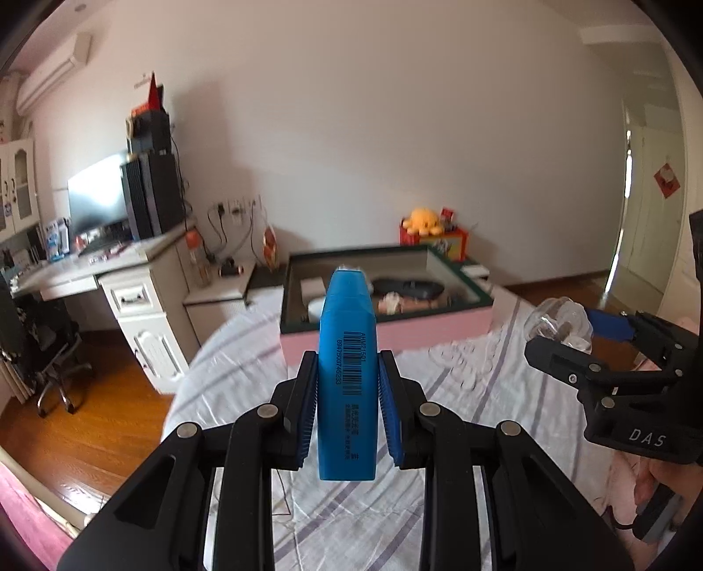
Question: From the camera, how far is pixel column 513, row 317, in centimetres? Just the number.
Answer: 37.0

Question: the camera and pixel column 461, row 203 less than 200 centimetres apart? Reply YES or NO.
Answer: YES

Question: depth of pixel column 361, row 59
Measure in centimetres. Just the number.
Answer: 101.3

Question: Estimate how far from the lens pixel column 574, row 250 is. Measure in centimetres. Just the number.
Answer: 174.1

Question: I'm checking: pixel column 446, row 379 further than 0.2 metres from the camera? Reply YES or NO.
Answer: YES

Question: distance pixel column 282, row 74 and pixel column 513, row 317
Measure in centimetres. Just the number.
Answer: 140.1

